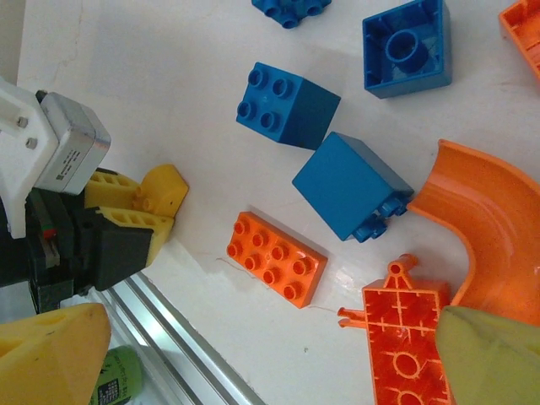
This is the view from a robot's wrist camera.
Sorting by position in the frame with the lowest in the image listed first, which of the small blue block at (285, 107) or the blue brick at (346, 181) comes first?
Answer: the blue brick
Taking the top-left corner as the origin, which would have the maximum y pixel coordinate, the small blue block at (285, 107) or the blue brick at (346, 181)?
Answer: the blue brick
